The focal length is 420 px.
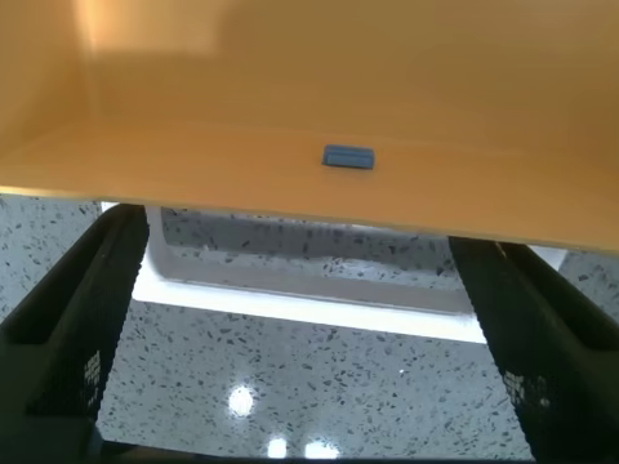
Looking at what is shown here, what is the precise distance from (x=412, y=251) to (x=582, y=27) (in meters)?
0.090

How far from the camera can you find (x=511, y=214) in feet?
0.345

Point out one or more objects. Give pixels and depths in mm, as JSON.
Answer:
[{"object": "handle", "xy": [307, 303], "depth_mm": 180}]

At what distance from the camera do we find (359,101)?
0.145 metres

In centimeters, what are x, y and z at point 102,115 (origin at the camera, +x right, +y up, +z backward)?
(-7.5, 4.2, -14.5)

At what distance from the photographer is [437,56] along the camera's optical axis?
140 millimetres

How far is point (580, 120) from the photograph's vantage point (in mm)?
148

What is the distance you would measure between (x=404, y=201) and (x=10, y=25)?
112 millimetres

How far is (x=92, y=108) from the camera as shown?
0.143m

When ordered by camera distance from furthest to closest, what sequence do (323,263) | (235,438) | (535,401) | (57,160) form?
(235,438), (323,263), (57,160), (535,401)

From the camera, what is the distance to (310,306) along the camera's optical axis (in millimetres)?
180

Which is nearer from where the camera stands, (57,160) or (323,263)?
(57,160)

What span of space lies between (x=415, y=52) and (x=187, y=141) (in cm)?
7.9

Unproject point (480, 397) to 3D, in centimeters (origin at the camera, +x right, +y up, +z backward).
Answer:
(8.1, -7.9, -20.8)

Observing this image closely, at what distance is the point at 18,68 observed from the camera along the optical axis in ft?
0.350

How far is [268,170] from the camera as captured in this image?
0.378 feet

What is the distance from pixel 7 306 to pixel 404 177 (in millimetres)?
198

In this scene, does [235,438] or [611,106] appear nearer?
[611,106]
